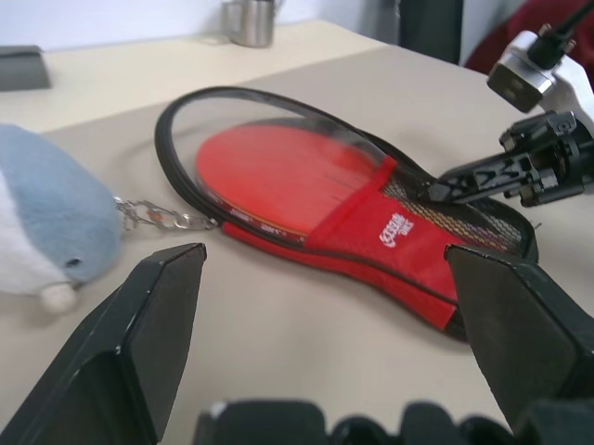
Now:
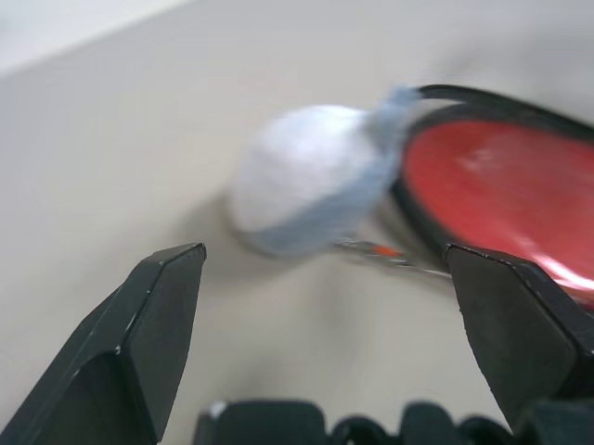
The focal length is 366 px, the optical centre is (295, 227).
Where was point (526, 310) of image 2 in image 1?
on the gripper
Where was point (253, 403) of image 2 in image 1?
on the gripper
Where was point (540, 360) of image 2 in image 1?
on the gripper
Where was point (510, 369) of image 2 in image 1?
on the gripper
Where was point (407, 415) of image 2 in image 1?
on the gripper
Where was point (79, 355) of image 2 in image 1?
on the gripper
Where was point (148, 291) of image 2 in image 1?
on the gripper
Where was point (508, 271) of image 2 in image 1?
on the gripper
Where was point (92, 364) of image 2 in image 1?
on the gripper
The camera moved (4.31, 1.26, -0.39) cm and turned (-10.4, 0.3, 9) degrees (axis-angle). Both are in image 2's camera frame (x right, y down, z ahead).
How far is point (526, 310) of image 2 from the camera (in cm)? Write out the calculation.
In image 1: it moves with the camera, so can't triangulate
Depth by eye ~ 7.0 cm
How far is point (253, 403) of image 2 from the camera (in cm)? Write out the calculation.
In image 1: it moves with the camera, so can't triangulate
Depth by eye ~ 5.7 cm
